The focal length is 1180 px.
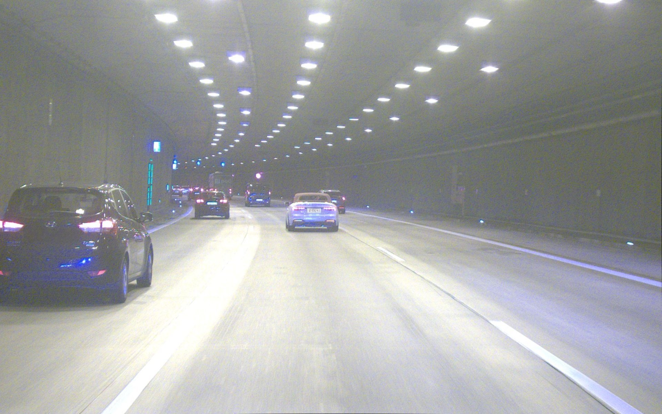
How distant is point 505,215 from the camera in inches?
2082

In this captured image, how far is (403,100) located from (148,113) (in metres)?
12.5

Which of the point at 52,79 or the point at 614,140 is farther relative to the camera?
the point at 614,140

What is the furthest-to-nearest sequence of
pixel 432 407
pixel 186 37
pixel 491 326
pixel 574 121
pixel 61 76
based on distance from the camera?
pixel 574 121
pixel 61 76
pixel 186 37
pixel 491 326
pixel 432 407

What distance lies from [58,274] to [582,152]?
2949 centimetres

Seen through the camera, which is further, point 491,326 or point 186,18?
point 186,18

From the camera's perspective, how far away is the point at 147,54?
109ft

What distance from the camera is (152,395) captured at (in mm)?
8812

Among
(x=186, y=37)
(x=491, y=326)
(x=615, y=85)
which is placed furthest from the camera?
(x=615, y=85)

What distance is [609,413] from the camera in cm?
819

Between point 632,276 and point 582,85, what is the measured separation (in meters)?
17.2

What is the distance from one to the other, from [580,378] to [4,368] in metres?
4.87

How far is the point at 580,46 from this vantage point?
27388 mm

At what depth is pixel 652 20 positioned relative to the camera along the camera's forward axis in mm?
23221

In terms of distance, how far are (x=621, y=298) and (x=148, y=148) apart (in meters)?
38.9

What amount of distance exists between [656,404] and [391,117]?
49.4 metres

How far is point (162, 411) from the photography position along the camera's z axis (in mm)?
8154

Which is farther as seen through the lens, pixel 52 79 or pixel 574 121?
pixel 574 121

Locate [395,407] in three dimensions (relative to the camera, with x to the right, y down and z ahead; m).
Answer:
(0.47, 1.44, 8.37)

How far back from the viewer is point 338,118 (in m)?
59.6

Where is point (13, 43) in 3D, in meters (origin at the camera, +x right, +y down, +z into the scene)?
(-6.77, -3.39, 25.39)

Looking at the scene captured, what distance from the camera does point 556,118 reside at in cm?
4134

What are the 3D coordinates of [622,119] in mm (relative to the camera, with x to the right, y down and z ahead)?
(8655, -2430, 34824)
